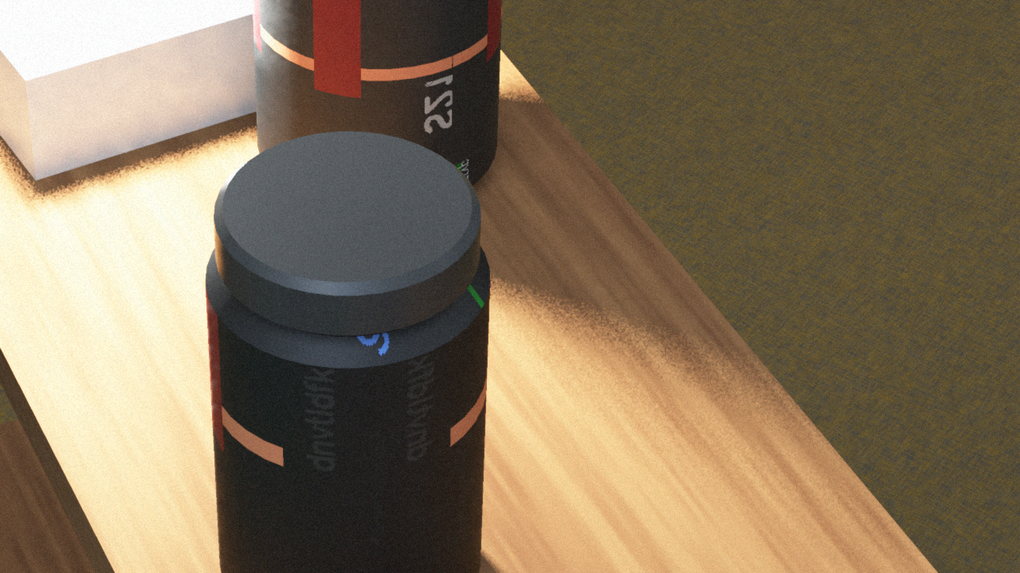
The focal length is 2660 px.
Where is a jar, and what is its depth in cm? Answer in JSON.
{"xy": [348, 360], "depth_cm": 57.2}
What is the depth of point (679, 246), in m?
2.690
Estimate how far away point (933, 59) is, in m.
2.968
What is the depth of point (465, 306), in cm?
58.5
